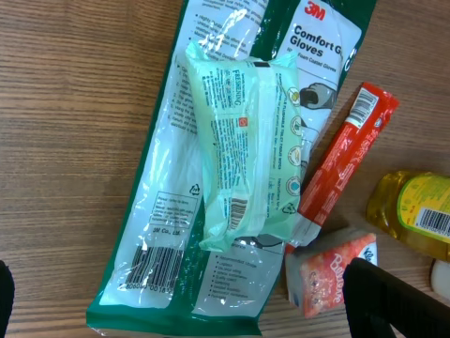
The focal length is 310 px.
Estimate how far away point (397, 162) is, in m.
0.278
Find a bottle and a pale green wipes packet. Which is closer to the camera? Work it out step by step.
Bottle: pixel (425, 207), depth ≈ 23.0 cm
Pale green wipes packet: pixel (244, 90), depth ≈ 17.8 cm
Comparison: 17.8 < 23.0
Answer: pale green wipes packet
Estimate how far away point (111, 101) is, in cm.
19.7
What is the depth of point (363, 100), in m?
0.246
